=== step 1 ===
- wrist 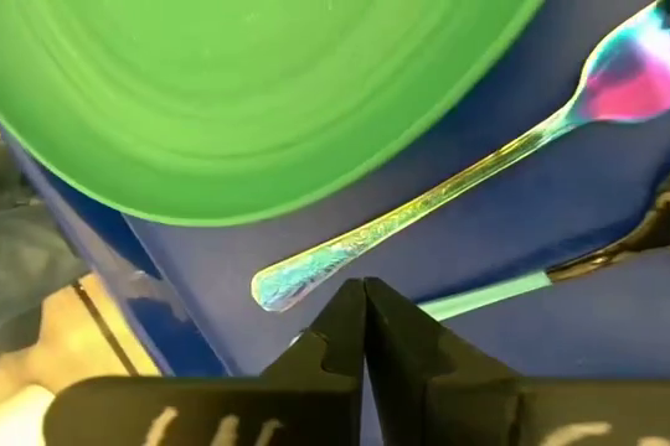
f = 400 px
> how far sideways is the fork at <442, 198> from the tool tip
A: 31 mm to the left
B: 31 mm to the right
B: 31 mm to the right
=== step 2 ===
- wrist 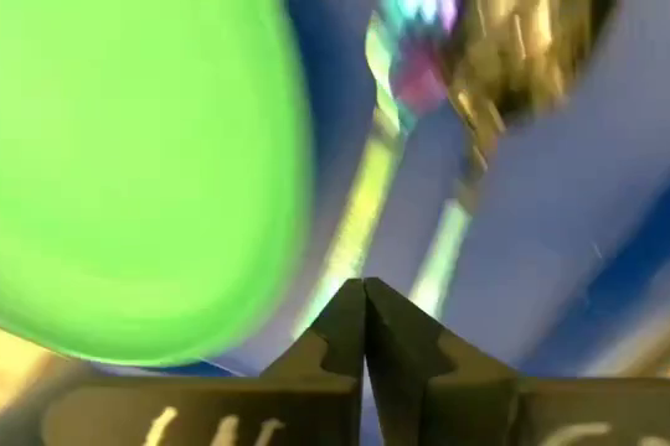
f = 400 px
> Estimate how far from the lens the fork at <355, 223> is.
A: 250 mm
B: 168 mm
B: 168 mm
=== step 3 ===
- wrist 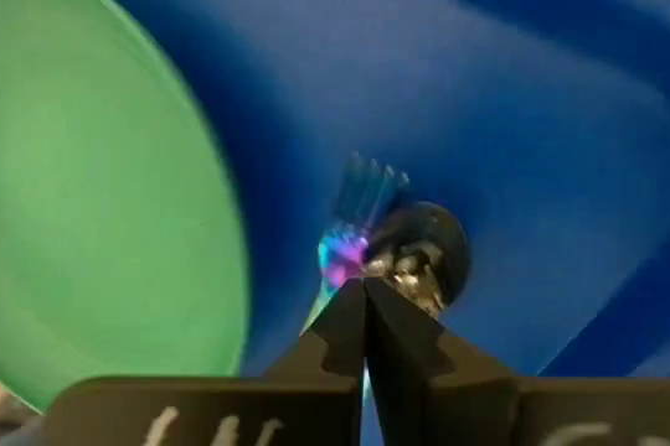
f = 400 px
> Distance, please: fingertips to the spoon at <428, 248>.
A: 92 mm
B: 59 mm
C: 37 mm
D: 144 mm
B: 59 mm
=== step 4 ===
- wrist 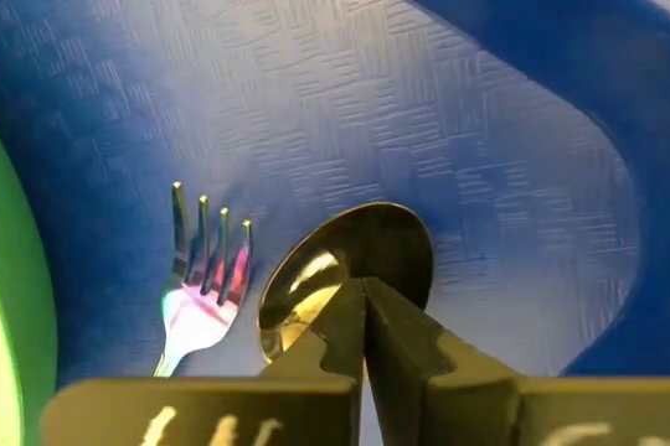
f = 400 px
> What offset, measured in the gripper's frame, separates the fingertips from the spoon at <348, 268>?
3 mm to the left, 9 mm up, 2 mm back
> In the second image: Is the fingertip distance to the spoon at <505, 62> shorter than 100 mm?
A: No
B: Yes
B: Yes
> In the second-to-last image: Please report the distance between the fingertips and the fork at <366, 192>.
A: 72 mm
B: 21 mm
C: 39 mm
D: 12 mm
A: 72 mm
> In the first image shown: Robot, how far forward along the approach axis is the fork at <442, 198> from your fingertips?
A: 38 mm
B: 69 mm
A: 38 mm
